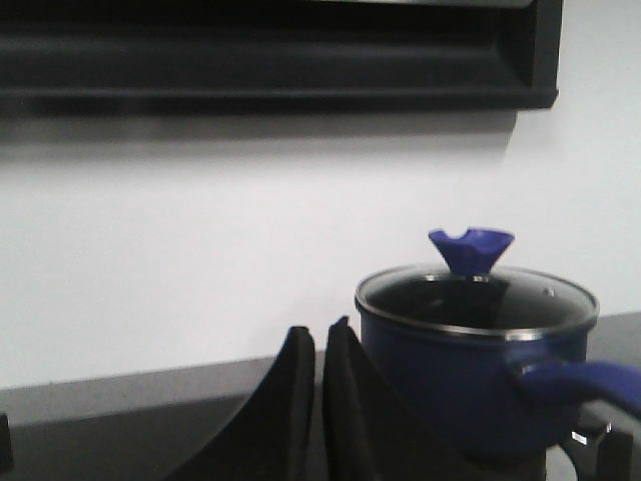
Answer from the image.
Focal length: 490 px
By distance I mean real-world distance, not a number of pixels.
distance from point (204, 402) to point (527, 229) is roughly 46.5 centimeters
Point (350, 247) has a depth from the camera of 62.1 centimeters.
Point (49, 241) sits 53.6 centimeters from the camera.
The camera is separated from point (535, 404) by 29.1 centimeters.
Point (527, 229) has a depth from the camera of 67.4 centimeters.
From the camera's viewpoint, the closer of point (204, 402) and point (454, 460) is point (454, 460).
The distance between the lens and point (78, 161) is 53.5 centimeters.
